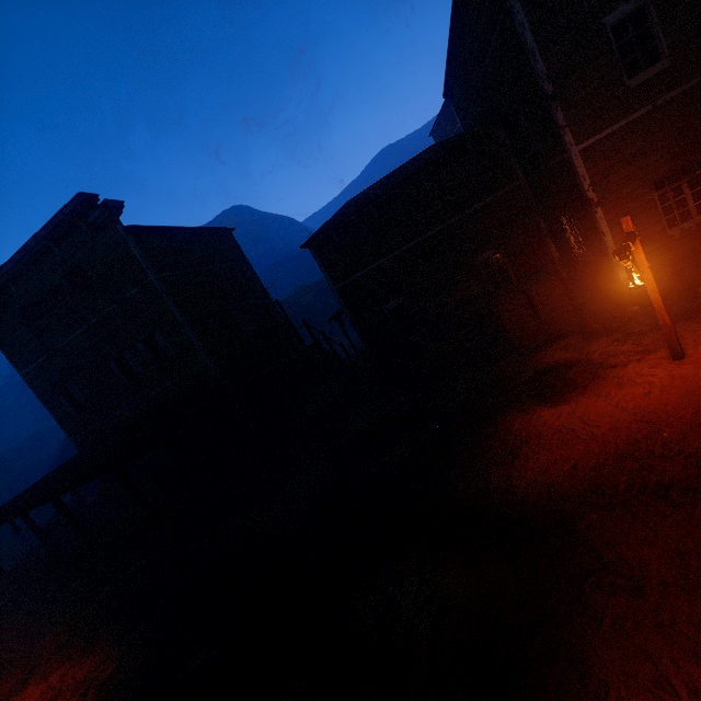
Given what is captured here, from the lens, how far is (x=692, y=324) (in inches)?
335

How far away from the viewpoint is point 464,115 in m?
18.0

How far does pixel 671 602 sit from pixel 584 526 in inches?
54.1

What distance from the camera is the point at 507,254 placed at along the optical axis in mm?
13016

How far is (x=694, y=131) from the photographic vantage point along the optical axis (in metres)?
8.66

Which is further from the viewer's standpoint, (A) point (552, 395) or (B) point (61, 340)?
(B) point (61, 340)

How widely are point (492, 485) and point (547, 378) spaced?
13.6ft

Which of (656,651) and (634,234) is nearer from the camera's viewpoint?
(656,651)

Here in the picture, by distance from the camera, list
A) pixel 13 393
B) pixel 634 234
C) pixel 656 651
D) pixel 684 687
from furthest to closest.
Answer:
pixel 13 393 → pixel 634 234 → pixel 656 651 → pixel 684 687

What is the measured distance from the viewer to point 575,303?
13008mm

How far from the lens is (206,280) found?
56.0 ft

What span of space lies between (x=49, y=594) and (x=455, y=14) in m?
27.2

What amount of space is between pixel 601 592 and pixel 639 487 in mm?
1914

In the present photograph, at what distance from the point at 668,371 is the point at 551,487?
154 inches

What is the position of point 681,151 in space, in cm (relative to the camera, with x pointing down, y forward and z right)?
(-501, 883, 835)

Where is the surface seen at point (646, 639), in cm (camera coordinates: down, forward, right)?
(322, 391, 330)

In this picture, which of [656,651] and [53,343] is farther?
[53,343]

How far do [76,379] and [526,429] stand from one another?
1927 centimetres

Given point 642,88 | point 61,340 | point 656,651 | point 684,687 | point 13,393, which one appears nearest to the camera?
point 684,687

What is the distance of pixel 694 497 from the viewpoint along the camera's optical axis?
4.98 m

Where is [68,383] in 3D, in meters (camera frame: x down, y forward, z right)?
(1.61, 16.91, -13.60)

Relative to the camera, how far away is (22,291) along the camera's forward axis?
51.9 ft

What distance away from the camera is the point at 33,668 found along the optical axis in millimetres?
9961
